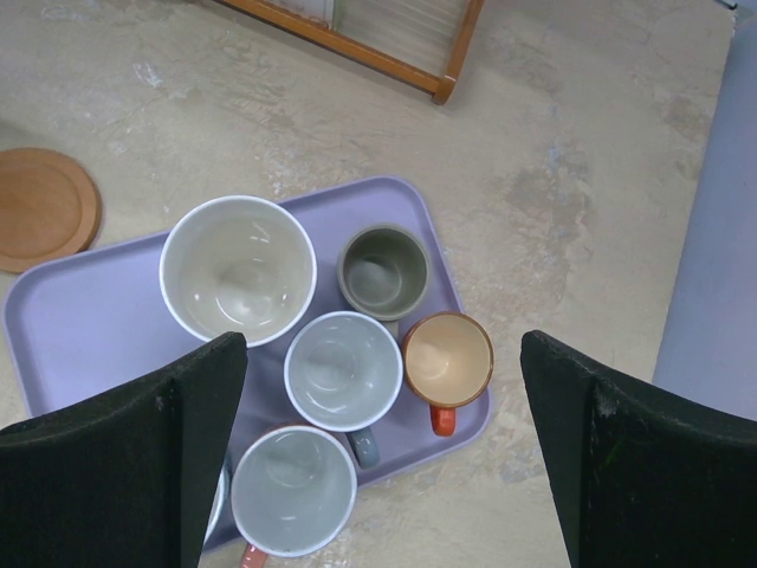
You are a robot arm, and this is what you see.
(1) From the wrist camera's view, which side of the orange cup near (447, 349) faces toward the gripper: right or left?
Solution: Left
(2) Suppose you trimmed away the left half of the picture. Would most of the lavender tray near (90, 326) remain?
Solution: No
